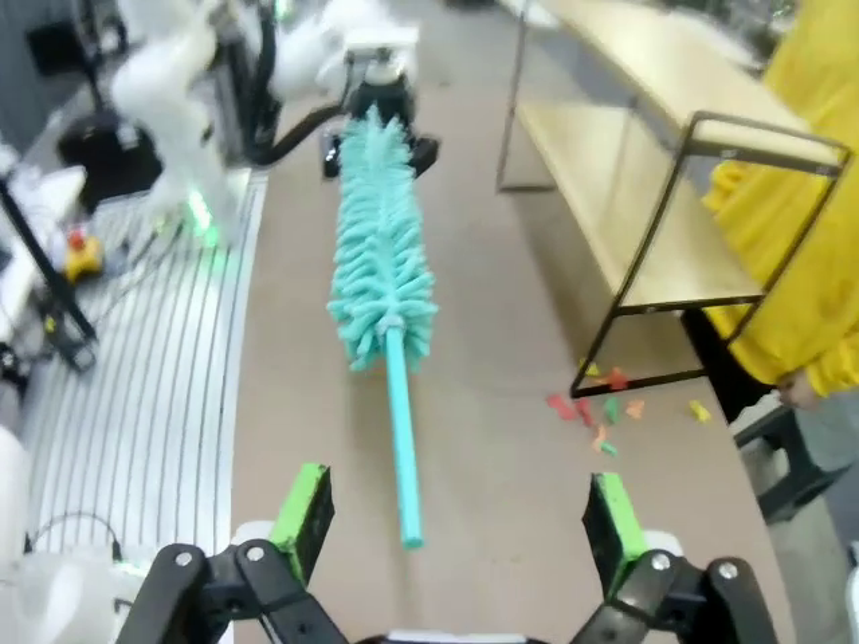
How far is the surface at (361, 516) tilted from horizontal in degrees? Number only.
0
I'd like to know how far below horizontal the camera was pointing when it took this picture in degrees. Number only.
52
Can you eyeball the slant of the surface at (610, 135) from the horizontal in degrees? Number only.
1
